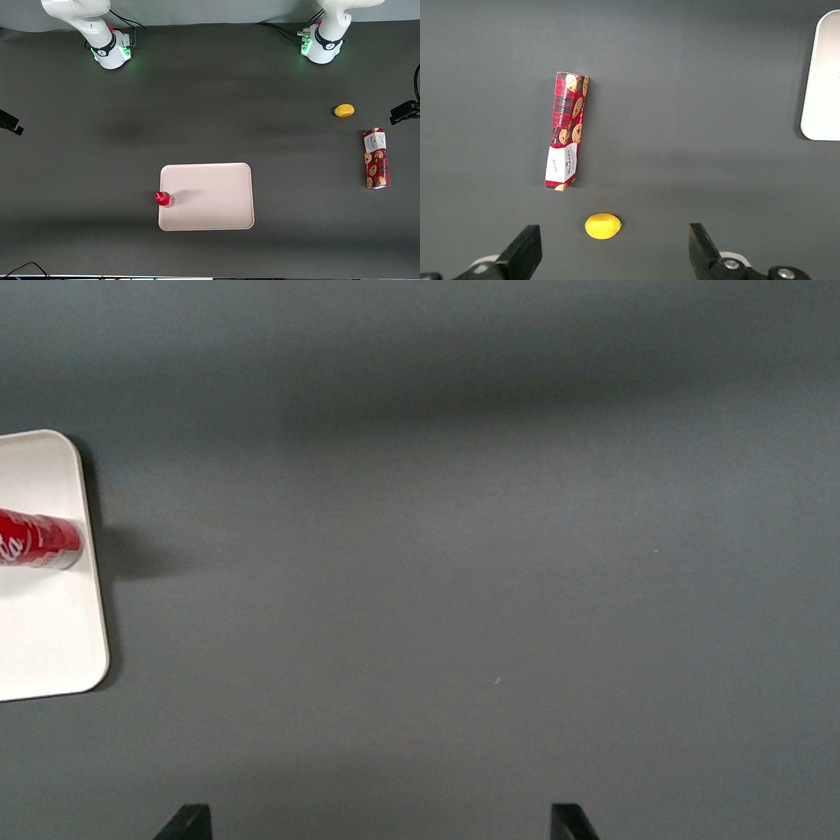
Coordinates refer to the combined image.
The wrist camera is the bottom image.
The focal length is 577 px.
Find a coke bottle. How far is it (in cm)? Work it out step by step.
Location: (2, 538)
Edges: (4, 565), (6, 510)
Span in the image = sqrt((6 - 4)^2 + (565 - 510)^2) = 55 px
Actual span ≈ 4.7 cm
Distance from the camera = focal length * actual span / span in the image = 577 * 4.7 / 55 = 49.3 cm
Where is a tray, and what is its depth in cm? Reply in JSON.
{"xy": [17, 646], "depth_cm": 58.5}
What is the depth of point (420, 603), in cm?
56.0
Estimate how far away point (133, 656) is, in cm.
57.8
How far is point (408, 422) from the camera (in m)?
0.554
